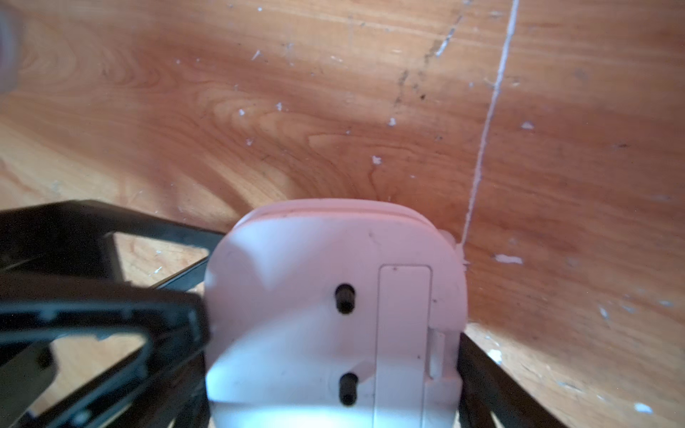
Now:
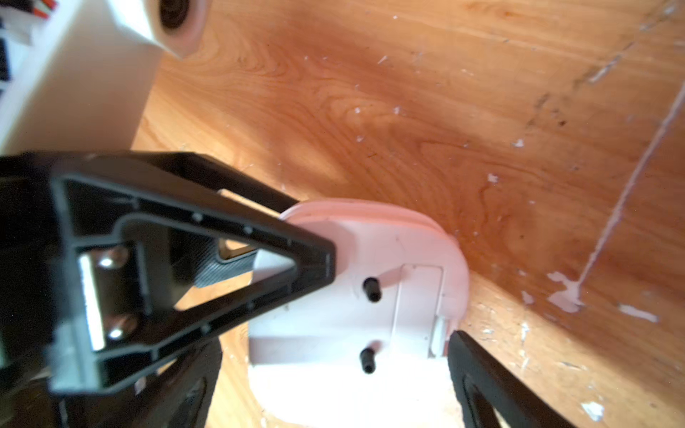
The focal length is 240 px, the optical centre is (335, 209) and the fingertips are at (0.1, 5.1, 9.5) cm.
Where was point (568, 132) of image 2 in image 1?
[428, 105]
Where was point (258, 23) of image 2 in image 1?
[118, 28]
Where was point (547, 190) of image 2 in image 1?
[422, 163]
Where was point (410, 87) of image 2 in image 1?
[287, 81]
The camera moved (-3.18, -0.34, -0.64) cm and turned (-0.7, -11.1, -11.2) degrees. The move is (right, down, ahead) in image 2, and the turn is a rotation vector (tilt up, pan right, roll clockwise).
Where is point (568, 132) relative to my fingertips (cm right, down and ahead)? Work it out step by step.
Same point in image 1: (428, 105)
Lens distortion: small
Corrected for the turn = (428, 105) rotated by (0.7, 11.1, 11.2) degrees = (509, 117)
Disparity in x = 509 − 568 = -59 px
Pixels from centre = 509 − 335 = 174 px
Depth = (focal length × move right − pixels from centre × move ahead) / disparity = (240 × (-3.18) − 174 × (-0.64)) / (-59) = (-763.2 − (-111.36)) / (-59) = -651.84 / (-59) = 11.0 cm
Right of the camera ≈ 10.7 cm
Down from the camera ≈ -3.3 cm
From the fingertips = (right, down, depth) − fingertips = (10.7, -3.3, 11.0) − (0.1, 5.1, 9.5) = (10.6, -8.4, 1.5) cm
Is that point where the fingertips would close? no
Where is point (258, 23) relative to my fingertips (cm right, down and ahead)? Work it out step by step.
Same point in image 1: (118, 28)
Lens distortion: small, but non-square pixels can throw off triangulation
Depth by eye ≈ 21.5 cm
Right of the camera ≈ -6.9 cm
Down from the camera ≈ -15.5 cm
From the fingertips = (right, down, depth) − fingertips = (-6.9, -15.5, 21.5) − (0.1, 5.1, 9.5) = (-7.0, -20.6, 12.0) cm
Is that point where the fingertips would close? no
